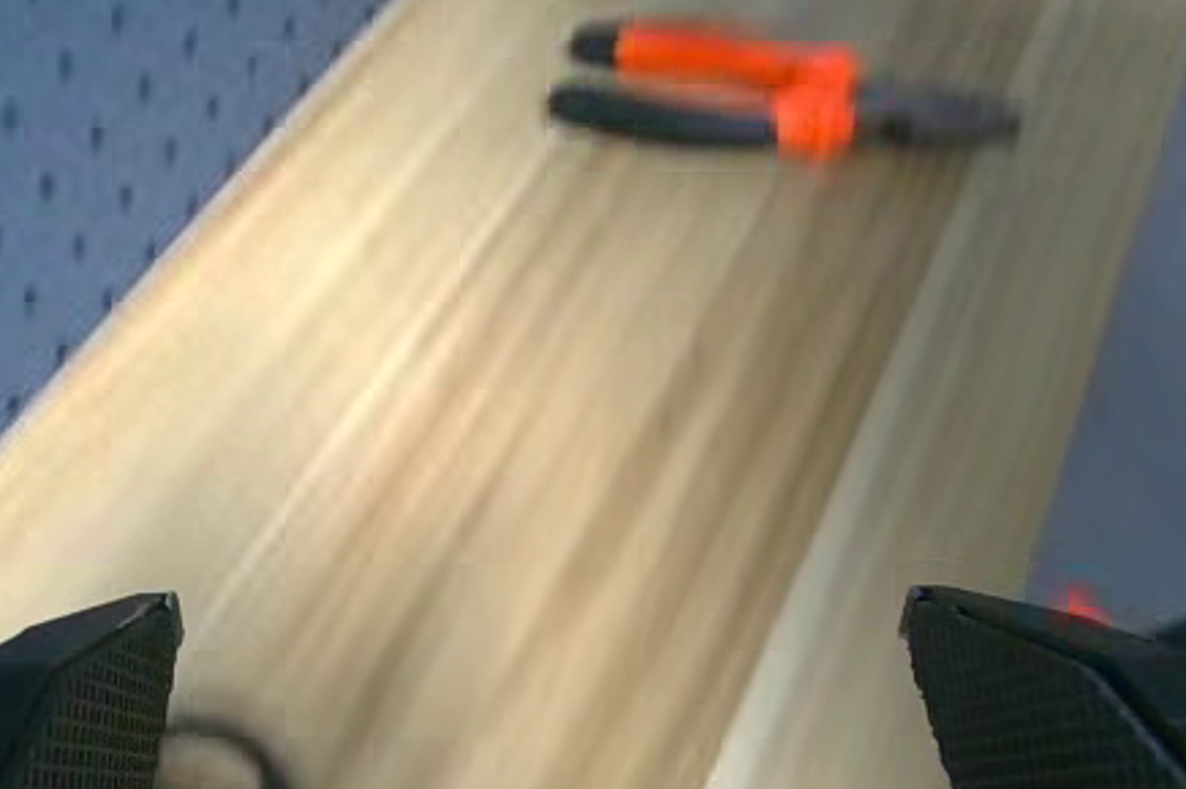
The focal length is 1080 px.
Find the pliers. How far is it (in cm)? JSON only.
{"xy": [705, 85], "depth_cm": 37.4}
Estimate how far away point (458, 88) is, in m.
0.398
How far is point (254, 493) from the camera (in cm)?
32.3
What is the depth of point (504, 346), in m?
0.345
